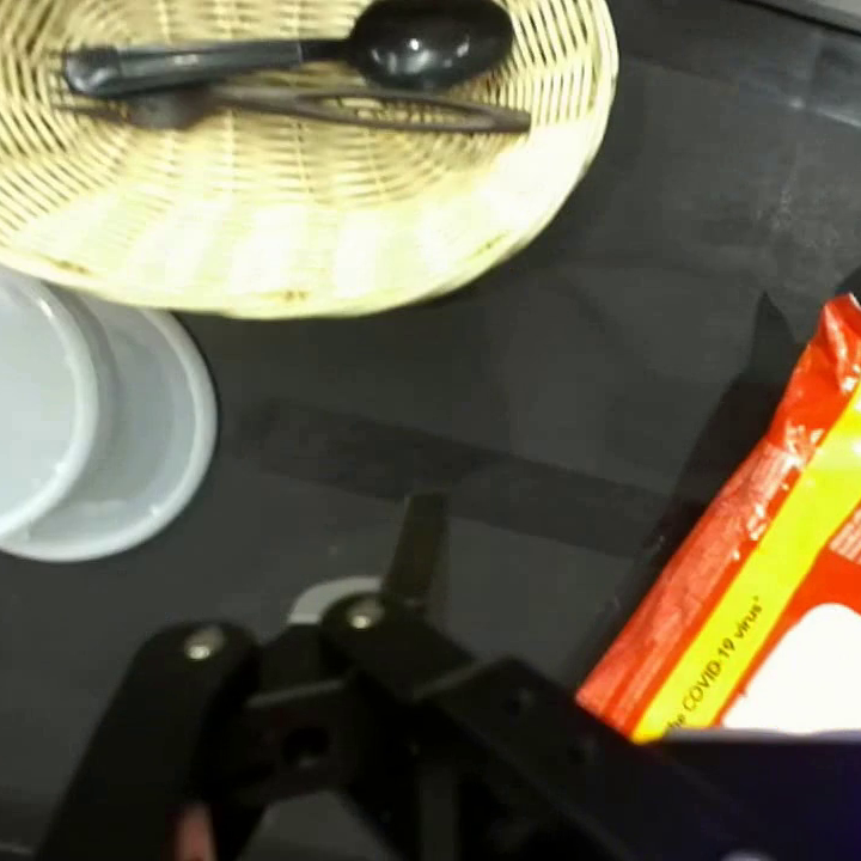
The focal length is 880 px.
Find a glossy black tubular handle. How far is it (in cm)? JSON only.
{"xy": [111, 73], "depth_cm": 30.2}
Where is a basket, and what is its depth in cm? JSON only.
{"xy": [249, 217], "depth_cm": 31.6}
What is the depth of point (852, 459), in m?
0.308
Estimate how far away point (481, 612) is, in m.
0.366
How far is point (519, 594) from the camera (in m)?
0.366
